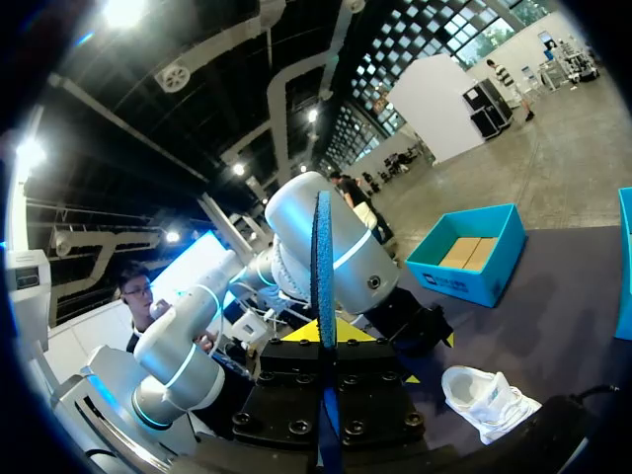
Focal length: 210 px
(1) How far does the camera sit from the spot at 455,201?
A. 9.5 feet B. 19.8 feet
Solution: A
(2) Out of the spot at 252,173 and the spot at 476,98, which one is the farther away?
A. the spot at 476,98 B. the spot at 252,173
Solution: B
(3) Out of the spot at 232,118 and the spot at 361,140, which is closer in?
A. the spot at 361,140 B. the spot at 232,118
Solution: B
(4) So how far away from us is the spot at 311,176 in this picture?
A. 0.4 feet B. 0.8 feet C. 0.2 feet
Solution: B
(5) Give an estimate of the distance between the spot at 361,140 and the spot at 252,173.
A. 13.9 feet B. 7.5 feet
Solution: A
